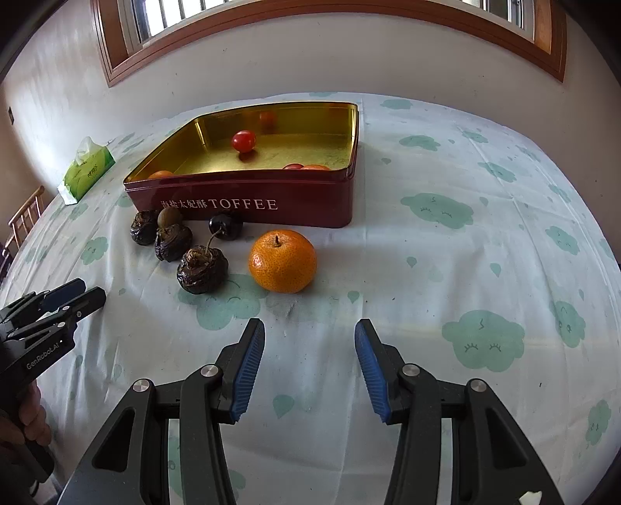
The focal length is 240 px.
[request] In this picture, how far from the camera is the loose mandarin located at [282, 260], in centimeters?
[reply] 13.4 cm
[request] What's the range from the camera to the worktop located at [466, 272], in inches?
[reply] 5.9 in
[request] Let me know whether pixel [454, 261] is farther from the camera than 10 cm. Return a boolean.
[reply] True
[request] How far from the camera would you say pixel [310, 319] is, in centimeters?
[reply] 14.2 cm
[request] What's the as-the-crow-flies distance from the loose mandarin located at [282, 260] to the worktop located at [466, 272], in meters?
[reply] 0.133 m
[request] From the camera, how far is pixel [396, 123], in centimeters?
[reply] 31.6 cm
